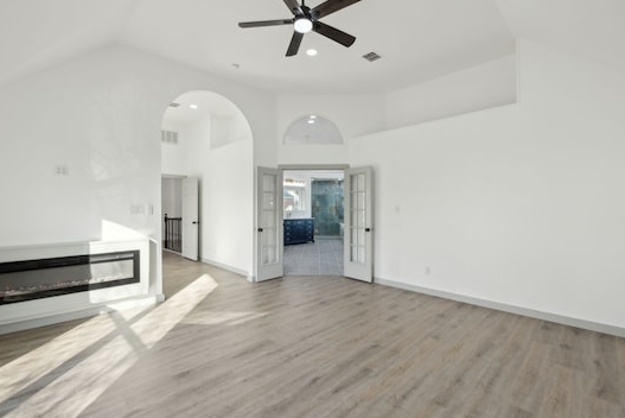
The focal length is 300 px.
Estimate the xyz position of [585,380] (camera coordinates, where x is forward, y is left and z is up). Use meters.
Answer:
(2.48, -2.20, -1.38)

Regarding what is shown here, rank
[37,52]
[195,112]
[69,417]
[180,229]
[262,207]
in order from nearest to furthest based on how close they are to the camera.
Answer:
1. [69,417]
2. [37,52]
3. [262,207]
4. [195,112]
5. [180,229]

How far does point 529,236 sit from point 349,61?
3.43m

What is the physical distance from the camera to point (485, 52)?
429 cm

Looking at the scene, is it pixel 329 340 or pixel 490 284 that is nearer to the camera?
pixel 329 340

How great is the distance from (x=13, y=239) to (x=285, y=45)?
12.9 ft

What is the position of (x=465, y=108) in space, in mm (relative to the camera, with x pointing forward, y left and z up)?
(4891, -2483, 1633)

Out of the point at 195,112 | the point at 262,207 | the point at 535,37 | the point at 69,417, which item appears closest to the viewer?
the point at 69,417

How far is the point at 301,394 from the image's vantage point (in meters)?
2.27

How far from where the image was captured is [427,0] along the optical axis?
3.15m

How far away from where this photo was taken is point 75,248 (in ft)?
11.8

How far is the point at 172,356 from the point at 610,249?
465cm

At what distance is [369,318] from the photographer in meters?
3.76

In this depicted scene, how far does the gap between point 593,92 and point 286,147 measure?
4.41 metres

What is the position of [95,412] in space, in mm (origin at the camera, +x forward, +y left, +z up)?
(2051, 1459, -1364)

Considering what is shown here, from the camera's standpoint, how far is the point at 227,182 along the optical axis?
6399mm

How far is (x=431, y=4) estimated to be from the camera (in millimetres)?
3208

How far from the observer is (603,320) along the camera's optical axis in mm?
3391

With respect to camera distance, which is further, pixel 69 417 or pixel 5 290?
pixel 5 290

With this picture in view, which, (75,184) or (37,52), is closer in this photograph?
(37,52)

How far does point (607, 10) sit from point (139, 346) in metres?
5.41

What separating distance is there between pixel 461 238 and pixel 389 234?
1.24m

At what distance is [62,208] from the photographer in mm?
3590
